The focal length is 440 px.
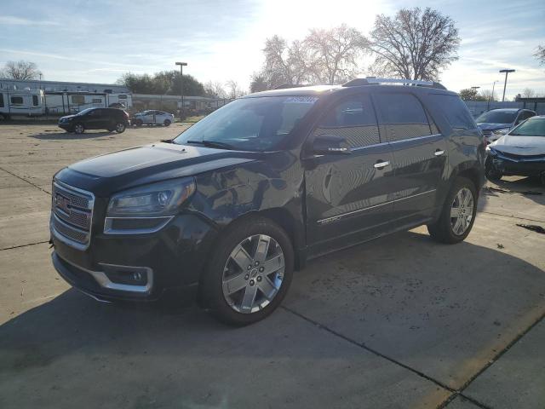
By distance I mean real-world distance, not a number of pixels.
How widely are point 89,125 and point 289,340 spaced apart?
26225 millimetres

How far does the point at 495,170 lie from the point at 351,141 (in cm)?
765

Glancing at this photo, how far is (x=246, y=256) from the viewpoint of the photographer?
3.22 m

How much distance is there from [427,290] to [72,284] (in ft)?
9.85

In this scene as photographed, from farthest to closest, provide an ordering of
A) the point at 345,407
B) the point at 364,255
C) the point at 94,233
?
the point at 364,255 → the point at 94,233 → the point at 345,407

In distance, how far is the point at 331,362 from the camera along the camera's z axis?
9.46 feet

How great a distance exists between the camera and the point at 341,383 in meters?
2.66

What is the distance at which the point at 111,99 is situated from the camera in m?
44.2

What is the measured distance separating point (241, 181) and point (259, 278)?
2.50 ft

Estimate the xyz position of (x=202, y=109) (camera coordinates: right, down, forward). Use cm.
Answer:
(-1178, -1592, 7312)

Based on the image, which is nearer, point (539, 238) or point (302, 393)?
point (302, 393)

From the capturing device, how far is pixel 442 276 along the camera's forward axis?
4355mm

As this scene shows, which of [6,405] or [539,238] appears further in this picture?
[539,238]

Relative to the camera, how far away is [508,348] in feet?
10.0

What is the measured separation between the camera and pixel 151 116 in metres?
39.1

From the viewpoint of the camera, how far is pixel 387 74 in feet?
158

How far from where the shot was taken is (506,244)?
5.35m

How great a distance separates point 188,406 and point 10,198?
258 inches

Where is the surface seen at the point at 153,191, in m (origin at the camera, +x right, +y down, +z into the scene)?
(-0.79, -0.09, 2.89)

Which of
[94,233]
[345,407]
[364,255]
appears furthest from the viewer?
[364,255]

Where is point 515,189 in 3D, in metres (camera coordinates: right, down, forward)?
(5.17, -0.32, 9.27)

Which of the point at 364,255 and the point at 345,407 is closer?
the point at 345,407

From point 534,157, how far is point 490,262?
6073mm
